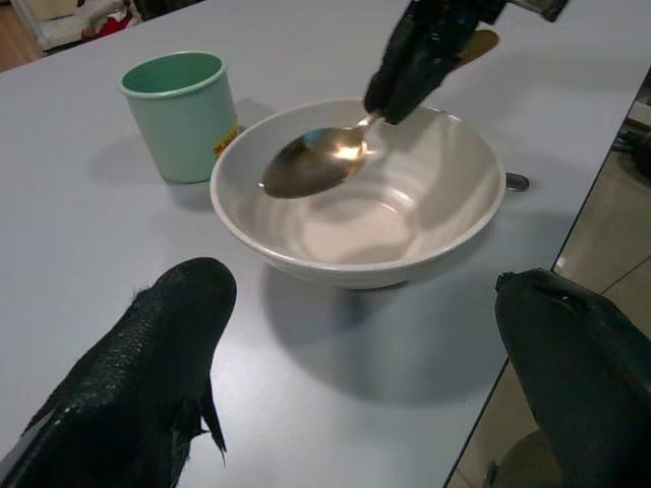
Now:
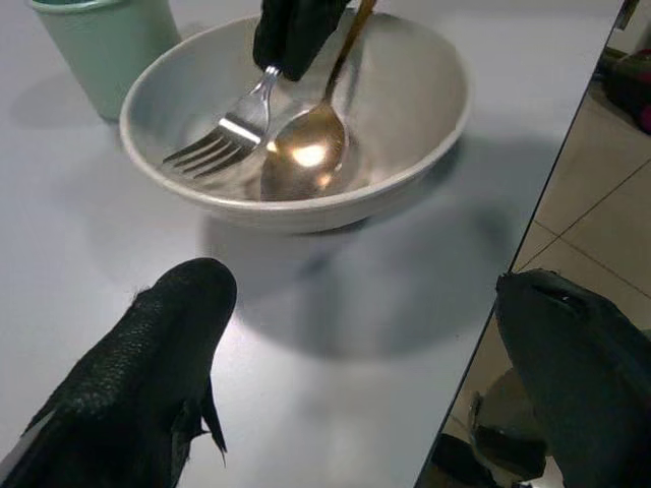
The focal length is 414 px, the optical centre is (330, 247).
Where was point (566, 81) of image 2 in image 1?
[579, 167]
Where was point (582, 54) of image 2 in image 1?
[595, 142]
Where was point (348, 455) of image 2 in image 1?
out of view
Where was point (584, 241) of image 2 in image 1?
hidden
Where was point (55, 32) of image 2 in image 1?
[140, 113]
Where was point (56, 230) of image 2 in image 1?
[119, 275]
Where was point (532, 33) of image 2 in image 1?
[549, 120]
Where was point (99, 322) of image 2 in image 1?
hidden
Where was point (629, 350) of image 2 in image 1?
on the gripper
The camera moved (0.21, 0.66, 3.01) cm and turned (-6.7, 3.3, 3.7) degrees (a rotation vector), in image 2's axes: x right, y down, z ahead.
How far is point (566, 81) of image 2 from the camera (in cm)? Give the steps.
Match in image 1: (579, 167)
Lens distortion: small
With the camera's turn undone = (579, 167) rotated by (6.7, -3.3, -3.7) degrees = (548, 104)
Shift in y = 104 - 81 = 23 px
Pixels from centre = 104 - 247 = -143 px
Depth = (focal length * move down - pixels from centre * move ahead) / shift = (414 * 0.66 - (-143) * 3.01) / 23 = (273.24 - (-430.43)) / 23 = 703.67 / 23 = 30.6 cm
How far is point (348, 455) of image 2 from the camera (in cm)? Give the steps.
Match in image 1: out of view, so can't triangulate
Depth ≈ 16.5 cm
